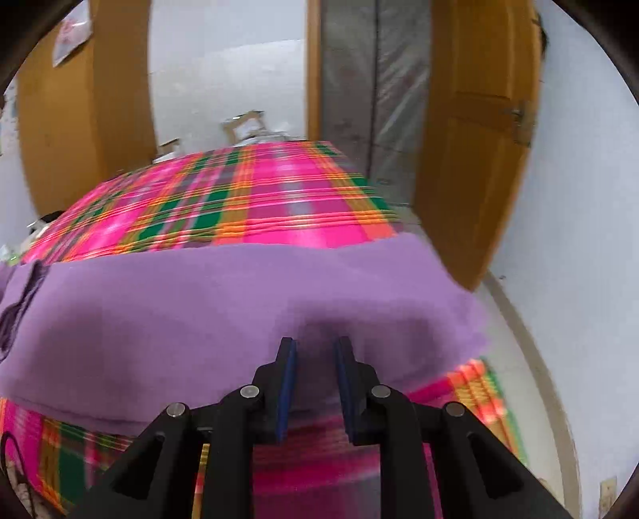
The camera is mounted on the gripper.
Question: Camera-to-pixel column 442, row 395 range?
Answer: Approximately 11.1cm.

Question: the depth at pixel column 305, row 126?
Answer: Estimated at 121.2cm.

Question: Camera distance of the plaid bed cover at column 280, row 192?
Answer: Around 30.9cm.

Question: What's the camera's distance to pixel column 401, row 381?
Answer: Looks like 11.7cm.

Question: How far off is the plaid bed cover at column 280, row 192 from pixel column 282, row 183?
Answer: roughly 3.5cm

Question: From this vantage point, how far off is pixel column 441, row 435?
Answer: It's roughly 5.8cm from the lens.

Question: Is pixel column 282, row 183 located more distant from the camera compared to pixel column 441, row 271? Reply YES or NO.
Answer: YES

Question: Range to pixel column 334, row 217?
Answer: About 25.5cm from the camera.

